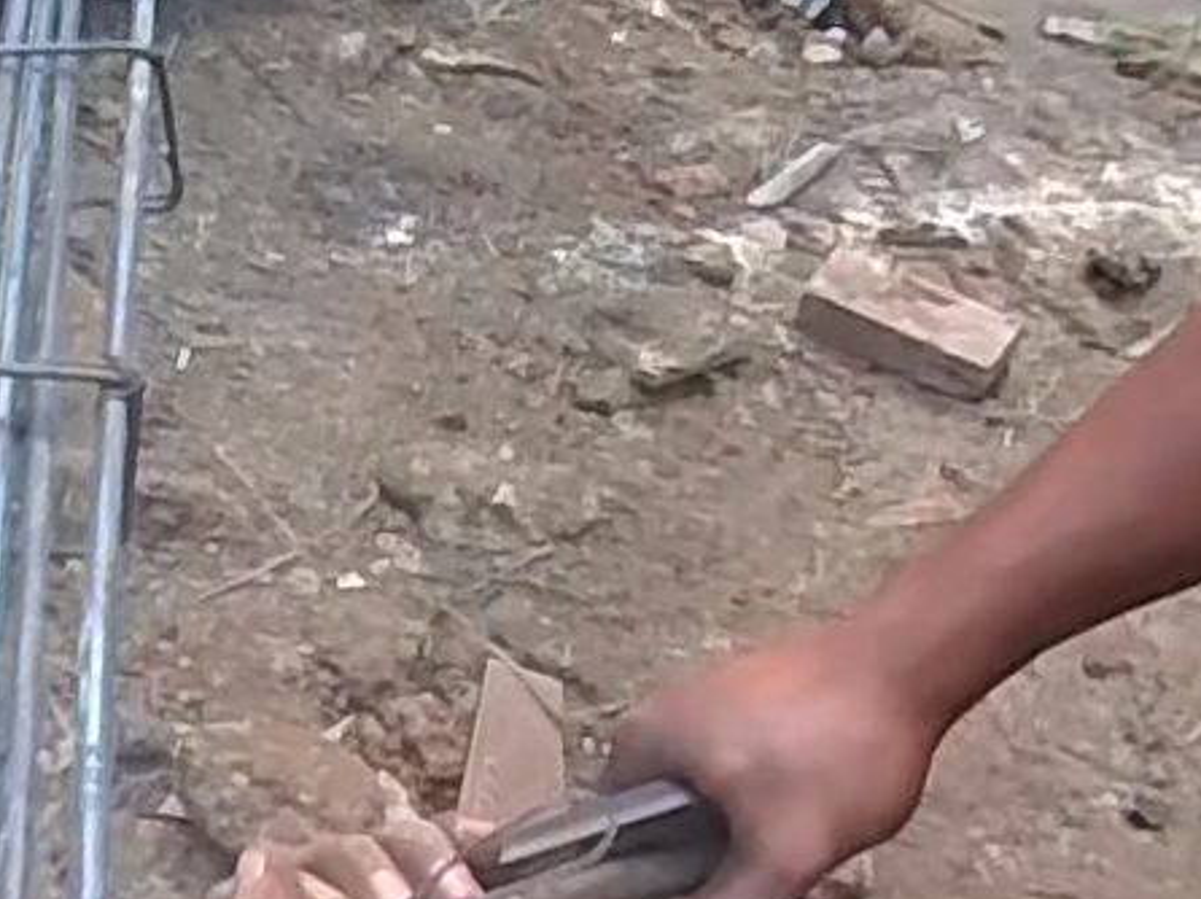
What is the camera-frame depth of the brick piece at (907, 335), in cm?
97.2
